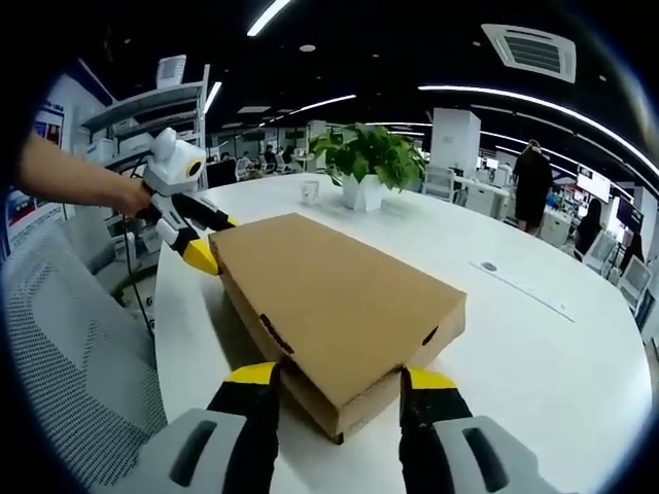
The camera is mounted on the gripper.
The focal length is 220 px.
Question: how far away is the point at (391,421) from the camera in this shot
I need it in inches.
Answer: 6.1 in

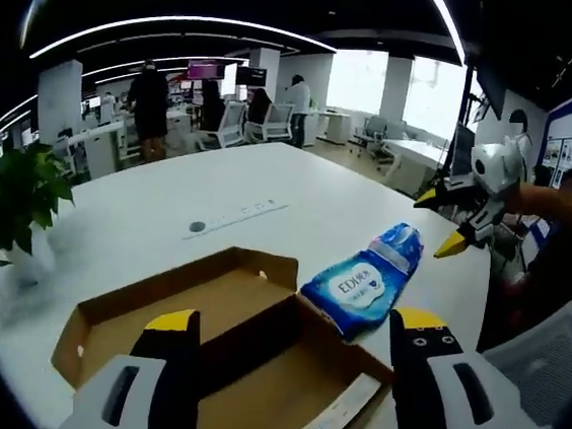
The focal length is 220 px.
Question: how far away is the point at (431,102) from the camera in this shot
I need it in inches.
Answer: 132.1 in

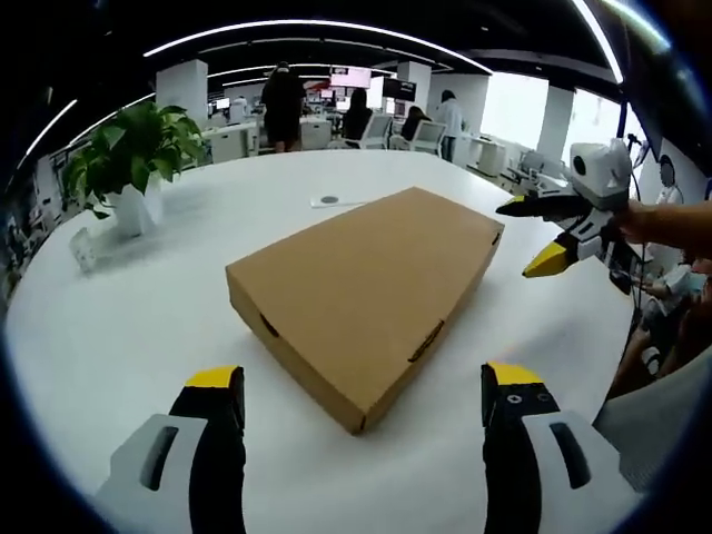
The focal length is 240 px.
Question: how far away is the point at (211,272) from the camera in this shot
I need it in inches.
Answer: 11.6 in

